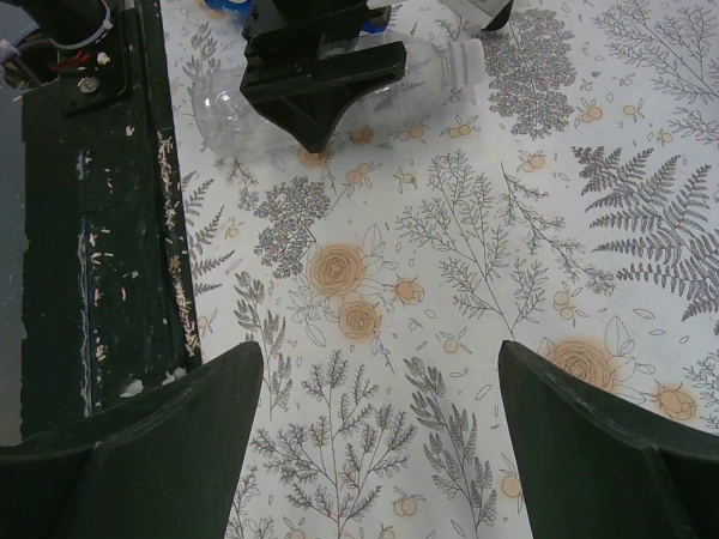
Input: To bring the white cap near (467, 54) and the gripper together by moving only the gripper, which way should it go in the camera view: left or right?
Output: Right
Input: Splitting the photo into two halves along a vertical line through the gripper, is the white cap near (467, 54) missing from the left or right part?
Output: Left
